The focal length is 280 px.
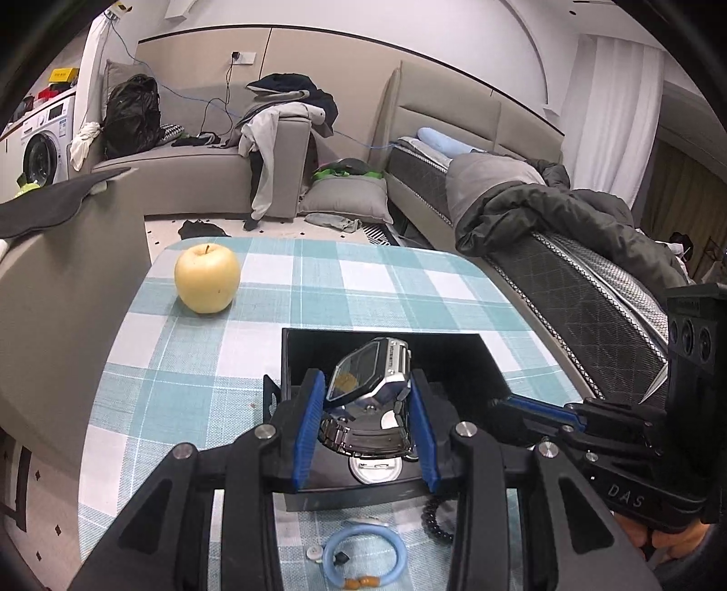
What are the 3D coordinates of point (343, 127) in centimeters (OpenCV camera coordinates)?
(-12.9, -120.1, 155.7)

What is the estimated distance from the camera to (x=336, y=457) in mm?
199

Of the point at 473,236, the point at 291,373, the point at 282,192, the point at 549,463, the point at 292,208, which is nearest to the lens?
the point at 549,463

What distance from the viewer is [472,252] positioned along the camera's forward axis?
2.631 feet

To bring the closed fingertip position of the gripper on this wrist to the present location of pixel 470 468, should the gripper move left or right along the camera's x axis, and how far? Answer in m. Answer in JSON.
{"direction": "right", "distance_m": 0.029}

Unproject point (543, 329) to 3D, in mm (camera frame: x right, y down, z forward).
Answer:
(477, 53, 629)

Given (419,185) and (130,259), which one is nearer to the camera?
(130,259)

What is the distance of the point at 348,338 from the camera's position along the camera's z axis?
212 mm

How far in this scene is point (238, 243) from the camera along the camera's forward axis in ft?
1.329

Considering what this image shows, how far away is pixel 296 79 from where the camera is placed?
1.003 m

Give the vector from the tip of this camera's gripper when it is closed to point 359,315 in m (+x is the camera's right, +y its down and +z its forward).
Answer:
(-0.004, -0.027, 0.209)

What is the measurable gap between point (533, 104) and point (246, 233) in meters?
2.547

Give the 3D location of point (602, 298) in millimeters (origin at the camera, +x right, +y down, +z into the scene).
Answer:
(557, -25, 473)

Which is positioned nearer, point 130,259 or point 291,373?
point 291,373

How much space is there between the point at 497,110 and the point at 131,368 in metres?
2.394

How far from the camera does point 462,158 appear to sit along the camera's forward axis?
921mm

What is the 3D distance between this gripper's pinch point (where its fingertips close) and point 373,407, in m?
0.023

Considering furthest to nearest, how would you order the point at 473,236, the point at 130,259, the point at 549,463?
the point at 473,236 > the point at 130,259 > the point at 549,463

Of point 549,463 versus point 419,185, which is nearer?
point 549,463

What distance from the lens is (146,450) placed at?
15.1 cm

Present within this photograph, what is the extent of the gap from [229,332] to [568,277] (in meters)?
0.734

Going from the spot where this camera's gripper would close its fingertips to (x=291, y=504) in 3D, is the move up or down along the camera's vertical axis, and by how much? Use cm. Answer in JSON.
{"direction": "down", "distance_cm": 8.2}

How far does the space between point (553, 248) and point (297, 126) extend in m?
1.072

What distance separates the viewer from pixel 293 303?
0.330 metres

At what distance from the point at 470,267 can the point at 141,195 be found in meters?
1.419

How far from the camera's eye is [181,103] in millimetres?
1028

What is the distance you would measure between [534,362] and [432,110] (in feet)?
5.968
